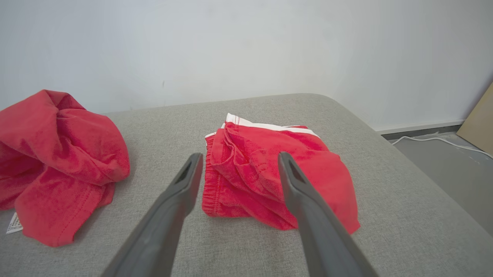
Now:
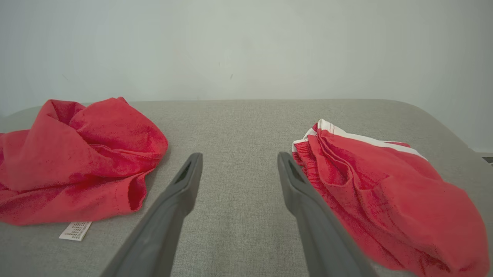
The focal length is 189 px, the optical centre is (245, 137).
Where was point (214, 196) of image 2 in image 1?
[127, 197]
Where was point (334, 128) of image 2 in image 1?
[239, 120]
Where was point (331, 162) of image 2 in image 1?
[227, 147]
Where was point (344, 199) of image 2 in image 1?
[229, 175]
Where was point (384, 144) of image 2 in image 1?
[284, 128]
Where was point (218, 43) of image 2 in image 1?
[143, 53]
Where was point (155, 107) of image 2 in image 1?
hidden
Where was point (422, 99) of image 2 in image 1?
[337, 89]
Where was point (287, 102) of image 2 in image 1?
[214, 103]
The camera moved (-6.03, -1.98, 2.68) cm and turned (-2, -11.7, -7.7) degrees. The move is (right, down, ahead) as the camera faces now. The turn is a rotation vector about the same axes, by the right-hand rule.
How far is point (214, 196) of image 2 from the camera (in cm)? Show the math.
Same point in image 1: (127, 197)
Lens distortion: small
With the camera's turn undone = (127, 197) rotated by (2, 11.7, 7.7) degrees = (170, 172)
Disparity in x = 170 - 214 = -44 px
Pixels from centre = 170 - 245 = -75 px
Depth = (focal length * move right - pixels from centre * move ahead) / disparity = (189 * (-6.03) - (-75) * 2.68) / (-44) = (-1139.67 - (-201)) / (-44) = -938.67 / (-44) = 21.3 cm
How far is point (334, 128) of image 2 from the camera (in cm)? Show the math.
Same point in image 1: (239, 120)
Lens distortion: small
With the camera's turn undone = (239, 120) rotated by (2, 11.7, 7.7) degrees = (281, 115)
Disparity in x = 281 - 334 = -53 px
Pixels from centre = 281 - 245 = 36 px
Depth = (focal length * move right - pixels from centre * move ahead) / disparity = (189 * (-6.03) - 36 * 2.68) / (-53) = (-1139.67 - 96.48) / (-53) = -1236.15 / (-53) = 23.3 cm
